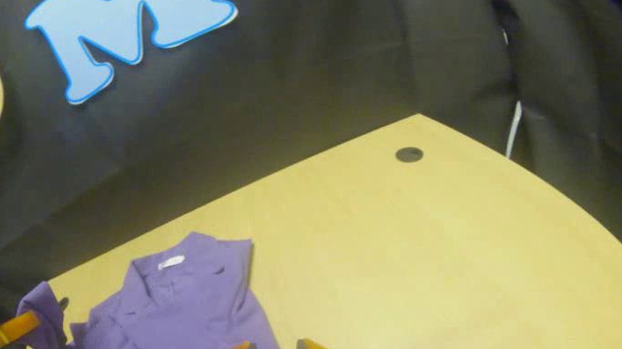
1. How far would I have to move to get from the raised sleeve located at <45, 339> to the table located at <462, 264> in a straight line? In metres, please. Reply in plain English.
The raised sleeve located at <45, 339> and the table located at <462, 264> are 0.602 m apart.
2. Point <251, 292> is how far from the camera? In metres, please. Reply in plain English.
In camera coordinates, point <251, 292> has a depth of 0.374 m.
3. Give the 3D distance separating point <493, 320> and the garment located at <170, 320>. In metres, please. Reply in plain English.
The distance from point <493, 320> to the garment located at <170, 320> is 0.437 m.
